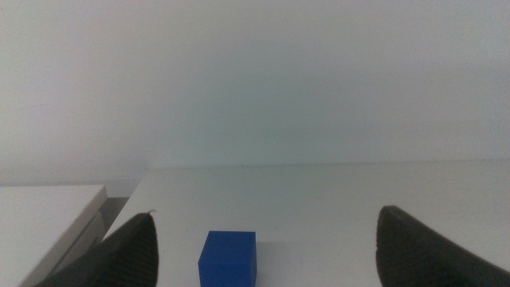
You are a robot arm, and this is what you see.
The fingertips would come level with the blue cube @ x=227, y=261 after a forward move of 17.0 cm.
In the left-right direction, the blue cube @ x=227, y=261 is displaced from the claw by 2.9 cm to the left.
